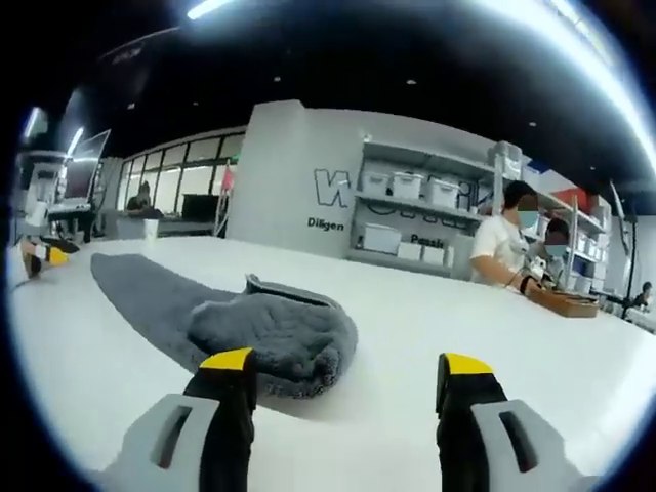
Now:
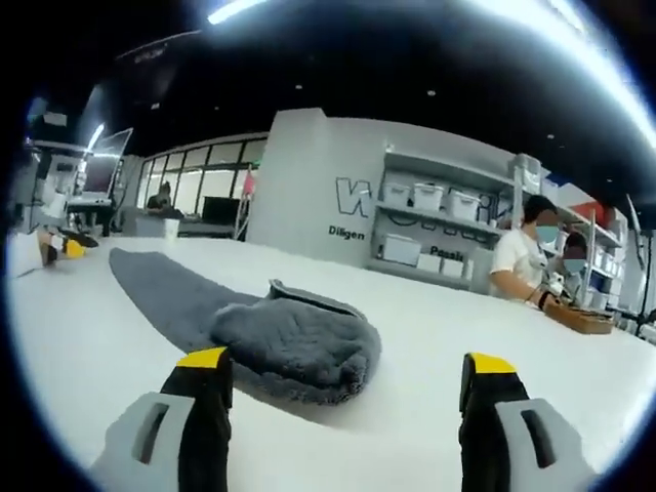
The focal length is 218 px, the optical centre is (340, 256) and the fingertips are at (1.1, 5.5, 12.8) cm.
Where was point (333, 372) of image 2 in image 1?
[307, 365]
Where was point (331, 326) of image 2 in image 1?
[306, 318]
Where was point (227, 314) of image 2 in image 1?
[202, 312]
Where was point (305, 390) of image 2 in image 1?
[281, 384]
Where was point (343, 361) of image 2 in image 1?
[317, 353]
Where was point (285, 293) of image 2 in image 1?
[261, 288]
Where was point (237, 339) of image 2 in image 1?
[213, 337]
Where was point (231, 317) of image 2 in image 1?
[206, 315]
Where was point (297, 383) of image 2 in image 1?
[273, 378]
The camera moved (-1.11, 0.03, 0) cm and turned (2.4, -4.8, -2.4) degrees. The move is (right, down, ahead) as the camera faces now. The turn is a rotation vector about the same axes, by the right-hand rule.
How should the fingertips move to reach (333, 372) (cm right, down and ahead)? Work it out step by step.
In image 1: (307, 365)
Lens distortion: too large to triangulate
Estimated depth ≈ 15.5 cm
Right of the camera ≈ -0.5 cm
Down from the camera ≈ 9.2 cm
Offset = (right, down, depth) - fingertips = (-0.5, 9.2, 15.5) - (1.1, 5.5, 12.8) = (-1.6, 3.7, 2.7) cm
Between the fingers? no
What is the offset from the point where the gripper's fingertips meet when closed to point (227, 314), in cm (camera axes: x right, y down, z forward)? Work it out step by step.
In image 1: (202, 312)
Lens distortion: too large to triangulate
Estimated depth ≈ 18.4 cm
Right of the camera ≈ -10.9 cm
Down from the camera ≈ 5.6 cm
Offset = (right, down, depth) - fingertips = (-10.9, 5.6, 18.4) - (1.1, 5.5, 12.8) = (-12.0, 0.1, 5.6) cm
Between the fingers? no
